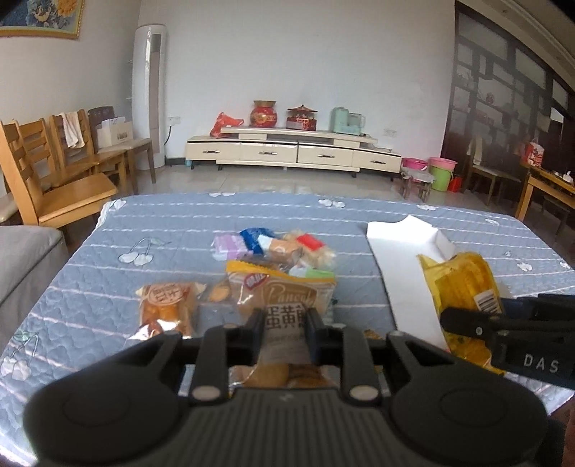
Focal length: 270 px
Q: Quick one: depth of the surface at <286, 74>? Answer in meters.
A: It's about 2.19m away.
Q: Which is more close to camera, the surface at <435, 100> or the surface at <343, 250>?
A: The nearer one is the surface at <343, 250>.
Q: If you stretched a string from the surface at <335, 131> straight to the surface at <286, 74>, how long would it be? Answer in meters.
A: They're about 0.75m apart.
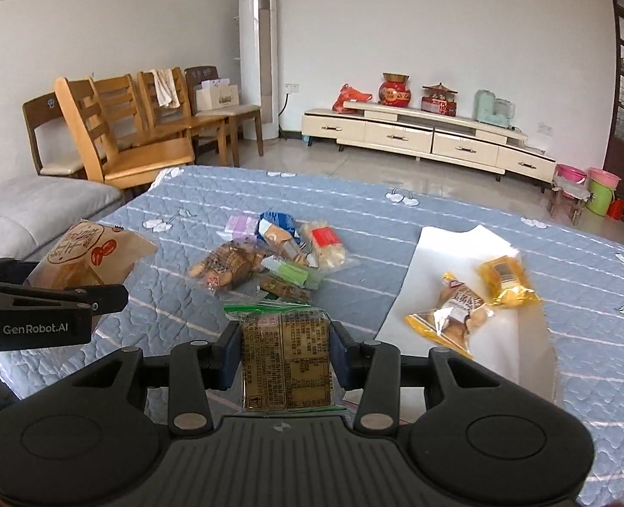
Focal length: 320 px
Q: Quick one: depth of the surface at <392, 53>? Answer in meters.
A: It's about 2.11m away.
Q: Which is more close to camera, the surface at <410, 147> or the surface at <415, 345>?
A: The nearer one is the surface at <415, 345>.
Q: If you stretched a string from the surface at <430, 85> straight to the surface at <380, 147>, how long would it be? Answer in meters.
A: They're about 0.67m apart.
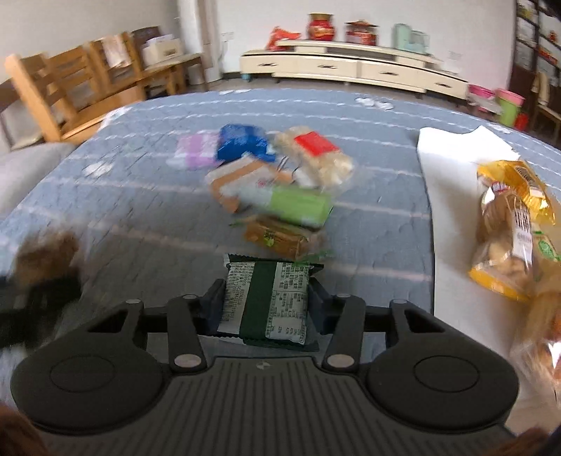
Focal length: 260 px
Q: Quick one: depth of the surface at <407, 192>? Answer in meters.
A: It's about 0.23m away.
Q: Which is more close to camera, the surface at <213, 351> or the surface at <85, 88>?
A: The nearer one is the surface at <213, 351>.
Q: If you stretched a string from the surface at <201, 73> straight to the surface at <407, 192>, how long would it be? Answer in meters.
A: They're about 2.47m apart.
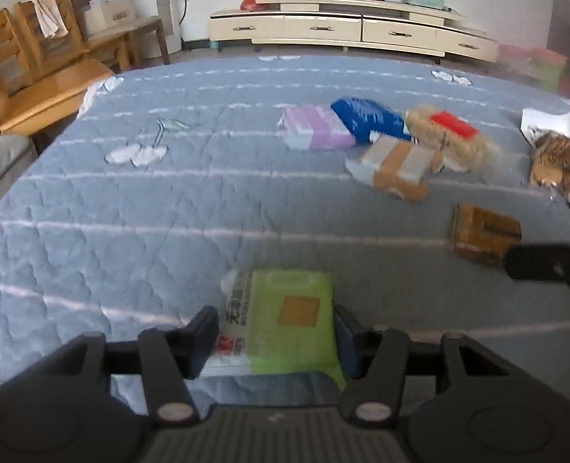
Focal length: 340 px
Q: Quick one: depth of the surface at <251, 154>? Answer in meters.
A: It's about 0.26m away.
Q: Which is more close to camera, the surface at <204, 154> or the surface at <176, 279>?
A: The nearer one is the surface at <176, 279>.
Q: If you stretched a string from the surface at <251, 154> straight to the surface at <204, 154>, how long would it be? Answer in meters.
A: They're about 0.04m apart.
